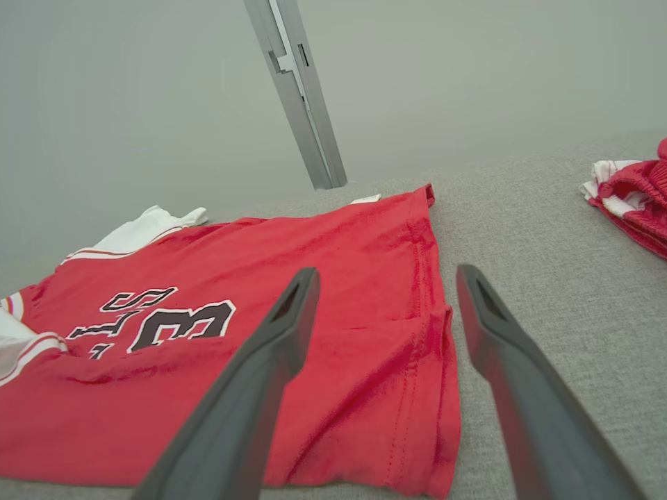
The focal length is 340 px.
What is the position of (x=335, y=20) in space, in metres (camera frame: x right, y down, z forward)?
(0.003, -0.377, 0.558)

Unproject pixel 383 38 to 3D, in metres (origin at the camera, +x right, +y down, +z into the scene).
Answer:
(0.084, -0.354, 0.561)

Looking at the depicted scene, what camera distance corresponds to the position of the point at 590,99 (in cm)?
55.5

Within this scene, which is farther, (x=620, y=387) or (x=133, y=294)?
(x=133, y=294)

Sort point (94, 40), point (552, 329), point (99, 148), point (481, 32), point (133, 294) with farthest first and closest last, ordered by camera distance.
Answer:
point (99, 148) → point (94, 40) → point (481, 32) → point (133, 294) → point (552, 329)

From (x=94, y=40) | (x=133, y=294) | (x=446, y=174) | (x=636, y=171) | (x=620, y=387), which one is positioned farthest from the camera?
(x=94, y=40)

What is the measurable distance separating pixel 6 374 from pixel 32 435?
0.075 metres

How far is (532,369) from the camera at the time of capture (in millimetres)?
66

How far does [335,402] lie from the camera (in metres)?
0.160

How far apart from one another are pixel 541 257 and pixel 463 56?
482 millimetres

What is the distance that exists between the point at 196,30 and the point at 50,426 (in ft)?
2.014

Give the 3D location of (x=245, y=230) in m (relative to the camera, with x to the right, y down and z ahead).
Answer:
(-0.083, -0.018, 0.341)

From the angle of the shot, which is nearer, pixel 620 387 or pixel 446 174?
pixel 620 387

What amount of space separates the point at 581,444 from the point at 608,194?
0.771 feet

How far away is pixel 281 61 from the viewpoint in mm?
608

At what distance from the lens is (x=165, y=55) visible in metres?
0.631

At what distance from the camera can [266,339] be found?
0.268 feet

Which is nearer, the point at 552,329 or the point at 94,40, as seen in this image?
the point at 552,329

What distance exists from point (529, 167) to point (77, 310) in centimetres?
44.4

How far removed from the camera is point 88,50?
0.642 metres

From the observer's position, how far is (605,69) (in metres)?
0.525

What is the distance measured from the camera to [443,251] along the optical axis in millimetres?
249

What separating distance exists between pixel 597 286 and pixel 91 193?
3.158 ft
